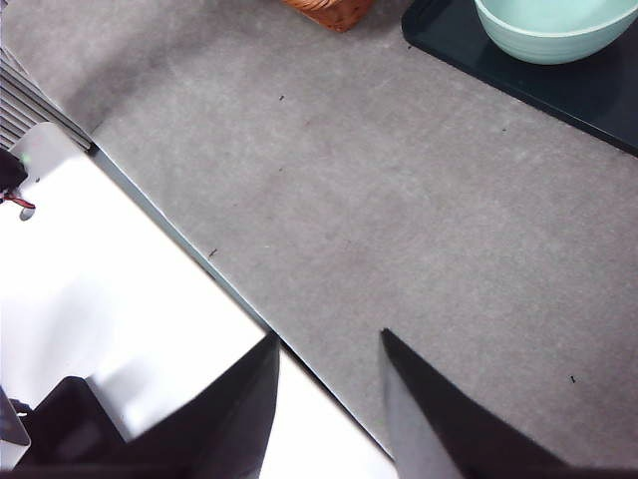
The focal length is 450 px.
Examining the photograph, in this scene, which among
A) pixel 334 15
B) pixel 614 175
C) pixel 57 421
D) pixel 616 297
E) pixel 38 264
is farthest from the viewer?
pixel 38 264

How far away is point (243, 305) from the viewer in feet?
1.153

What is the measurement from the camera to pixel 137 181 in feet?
1.408

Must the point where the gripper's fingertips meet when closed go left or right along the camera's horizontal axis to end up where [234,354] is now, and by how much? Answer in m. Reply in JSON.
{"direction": "left", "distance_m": 0.069}

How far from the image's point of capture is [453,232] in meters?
0.320

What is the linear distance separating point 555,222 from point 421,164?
0.103 meters

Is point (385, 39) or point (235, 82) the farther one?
point (235, 82)

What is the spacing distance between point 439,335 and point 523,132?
16.3 cm

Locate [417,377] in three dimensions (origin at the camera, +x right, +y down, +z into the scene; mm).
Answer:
(19, 29, 93)

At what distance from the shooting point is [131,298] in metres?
0.378

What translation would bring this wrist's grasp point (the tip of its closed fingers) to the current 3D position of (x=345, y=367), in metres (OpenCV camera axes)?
(0.011, 0.059, 0.183)

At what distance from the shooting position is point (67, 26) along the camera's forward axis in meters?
0.564

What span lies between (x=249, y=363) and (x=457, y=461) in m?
0.050

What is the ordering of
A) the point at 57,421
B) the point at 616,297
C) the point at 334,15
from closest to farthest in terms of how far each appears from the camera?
1. the point at 616,297
2. the point at 57,421
3. the point at 334,15

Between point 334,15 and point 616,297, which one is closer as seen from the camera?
point 616,297

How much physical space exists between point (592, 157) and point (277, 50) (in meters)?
0.293

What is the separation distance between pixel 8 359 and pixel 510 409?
0.404 metres

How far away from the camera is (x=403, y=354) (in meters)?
0.104

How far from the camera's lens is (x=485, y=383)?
278 mm

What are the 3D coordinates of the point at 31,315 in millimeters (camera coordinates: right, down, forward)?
(-263, 69, 402)

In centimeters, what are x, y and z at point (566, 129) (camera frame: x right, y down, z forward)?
(17.2, -7.8, 32.5)

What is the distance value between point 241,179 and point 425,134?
0.160 m

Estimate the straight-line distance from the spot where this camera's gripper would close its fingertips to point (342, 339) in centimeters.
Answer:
19.6

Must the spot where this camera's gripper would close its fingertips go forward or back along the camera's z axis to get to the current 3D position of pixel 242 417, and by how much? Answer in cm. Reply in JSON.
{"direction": "back", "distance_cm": 3.7}

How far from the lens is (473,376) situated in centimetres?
28.2

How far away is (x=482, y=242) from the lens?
0.311m
